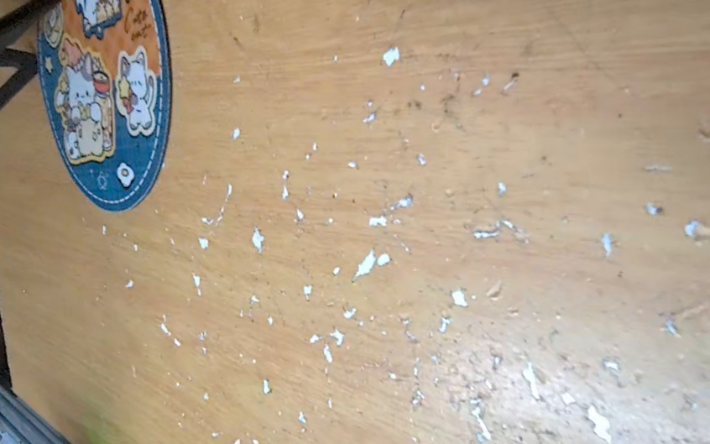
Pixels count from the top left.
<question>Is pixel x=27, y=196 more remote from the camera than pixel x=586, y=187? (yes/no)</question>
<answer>yes</answer>
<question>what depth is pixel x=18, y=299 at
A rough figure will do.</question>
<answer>Pixel x=18, y=299 sits 536 mm from the camera.</answer>
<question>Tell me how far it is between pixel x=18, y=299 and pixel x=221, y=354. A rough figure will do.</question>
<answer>As the crow flies, pixel x=18, y=299 to pixel x=221, y=354 is 337 mm.</answer>
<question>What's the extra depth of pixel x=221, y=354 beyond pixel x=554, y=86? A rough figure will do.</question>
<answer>The range offset of pixel x=221, y=354 beyond pixel x=554, y=86 is 137 mm.</answer>
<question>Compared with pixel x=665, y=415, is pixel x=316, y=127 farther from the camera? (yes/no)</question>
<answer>yes</answer>
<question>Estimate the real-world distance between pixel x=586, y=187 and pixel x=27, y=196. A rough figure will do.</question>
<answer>A string stretched from pixel x=586, y=187 to pixel x=27, y=196 would measure 472 mm.</answer>
